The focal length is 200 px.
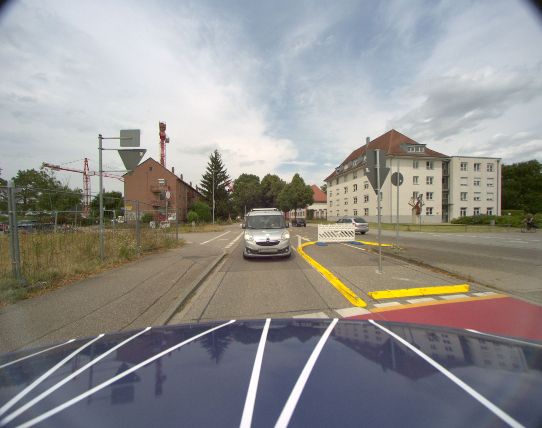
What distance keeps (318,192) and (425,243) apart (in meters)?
66.6

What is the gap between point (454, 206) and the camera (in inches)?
1433

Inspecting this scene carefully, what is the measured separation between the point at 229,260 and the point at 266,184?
210ft

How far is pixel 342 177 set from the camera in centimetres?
4943

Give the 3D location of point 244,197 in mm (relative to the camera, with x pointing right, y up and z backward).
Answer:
(-8392, 5190, -62370)

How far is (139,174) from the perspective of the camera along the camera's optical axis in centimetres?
3794

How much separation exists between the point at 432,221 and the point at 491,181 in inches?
584

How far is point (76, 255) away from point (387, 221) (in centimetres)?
3873

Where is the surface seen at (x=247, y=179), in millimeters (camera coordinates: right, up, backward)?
(-8775, 12524, -72866)

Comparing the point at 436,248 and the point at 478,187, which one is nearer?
the point at 436,248

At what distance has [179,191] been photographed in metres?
40.6

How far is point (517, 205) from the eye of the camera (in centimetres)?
5860

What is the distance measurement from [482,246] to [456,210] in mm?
34166

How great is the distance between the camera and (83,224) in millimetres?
34889

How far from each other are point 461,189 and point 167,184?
54689mm

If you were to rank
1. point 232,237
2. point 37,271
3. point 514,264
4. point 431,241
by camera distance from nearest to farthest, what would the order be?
1. point 37,271
2. point 514,264
3. point 431,241
4. point 232,237

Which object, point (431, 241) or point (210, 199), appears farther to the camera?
point (210, 199)

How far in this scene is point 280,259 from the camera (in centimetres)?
687

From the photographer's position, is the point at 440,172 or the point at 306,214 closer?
the point at 440,172

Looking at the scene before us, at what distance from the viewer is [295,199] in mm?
42441

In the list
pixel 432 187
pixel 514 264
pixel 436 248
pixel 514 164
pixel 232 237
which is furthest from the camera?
pixel 514 164

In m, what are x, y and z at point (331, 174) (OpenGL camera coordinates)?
(16.81, 10.98, -56.67)

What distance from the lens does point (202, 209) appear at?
43.6 meters
